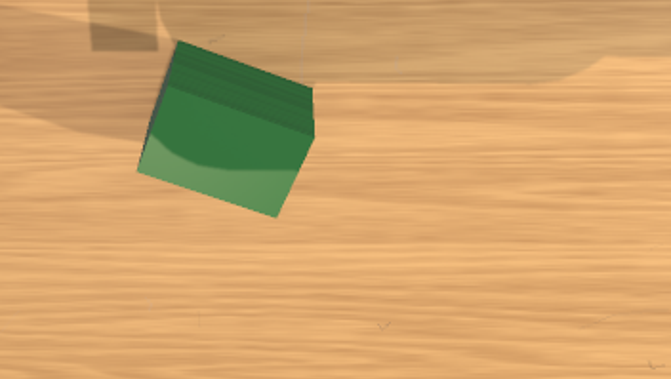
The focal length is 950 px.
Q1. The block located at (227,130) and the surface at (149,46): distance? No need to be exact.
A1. 3 centimetres

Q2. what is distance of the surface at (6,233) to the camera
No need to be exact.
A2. 21 centimetres

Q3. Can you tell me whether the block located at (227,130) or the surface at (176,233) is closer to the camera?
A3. the block located at (227,130)

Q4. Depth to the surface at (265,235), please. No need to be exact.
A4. 21 centimetres

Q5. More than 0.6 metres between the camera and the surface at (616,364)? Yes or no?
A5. no

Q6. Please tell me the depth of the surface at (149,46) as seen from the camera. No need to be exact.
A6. 19 centimetres

